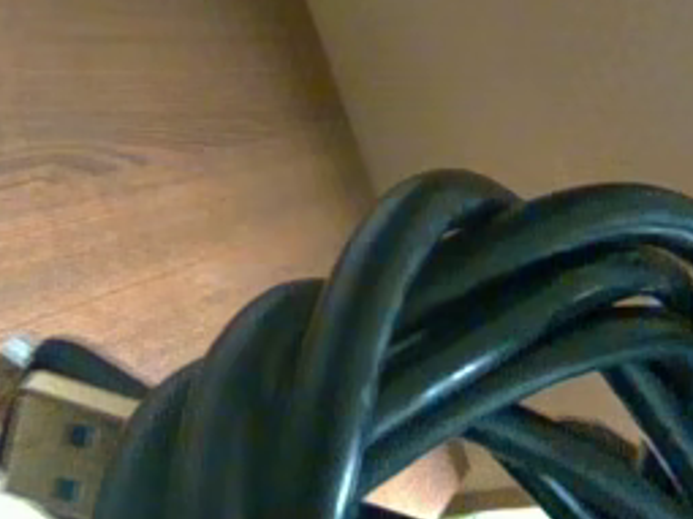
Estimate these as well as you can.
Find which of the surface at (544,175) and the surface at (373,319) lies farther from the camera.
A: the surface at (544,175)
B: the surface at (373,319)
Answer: A
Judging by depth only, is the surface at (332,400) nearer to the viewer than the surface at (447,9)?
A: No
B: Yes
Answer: B
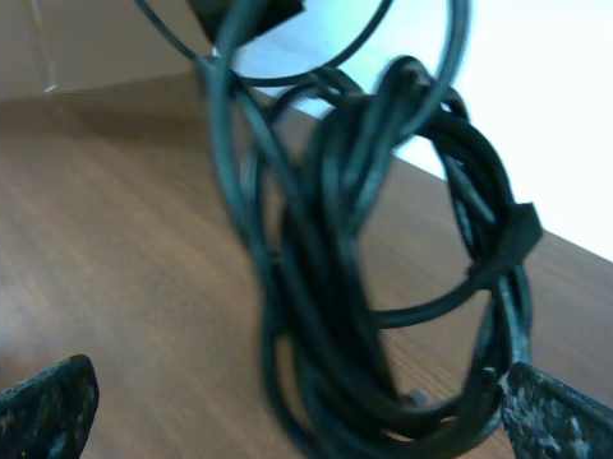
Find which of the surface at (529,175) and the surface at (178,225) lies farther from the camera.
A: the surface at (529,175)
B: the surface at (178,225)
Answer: A
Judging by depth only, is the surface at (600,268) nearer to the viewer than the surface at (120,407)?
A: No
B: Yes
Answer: A
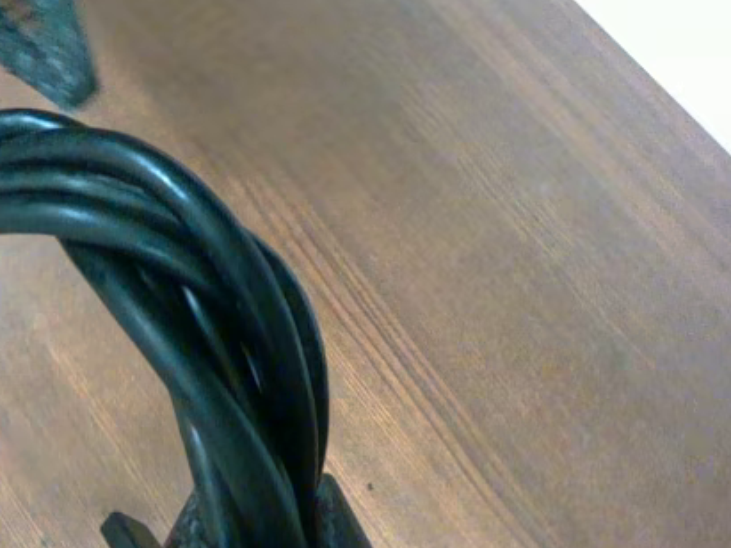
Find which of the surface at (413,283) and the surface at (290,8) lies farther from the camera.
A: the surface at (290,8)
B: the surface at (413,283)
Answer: A
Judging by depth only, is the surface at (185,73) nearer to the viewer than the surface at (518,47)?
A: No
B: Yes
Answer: B
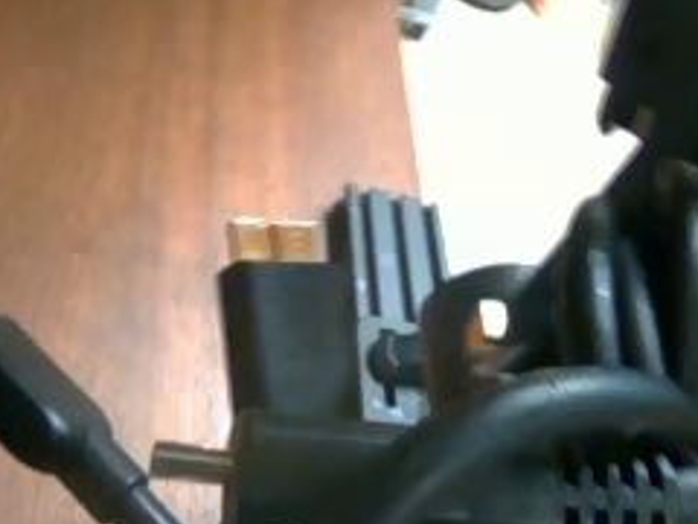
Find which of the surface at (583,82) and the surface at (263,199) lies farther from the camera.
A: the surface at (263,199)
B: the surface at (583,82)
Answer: B
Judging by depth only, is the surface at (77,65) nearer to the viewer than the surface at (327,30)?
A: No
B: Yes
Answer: B
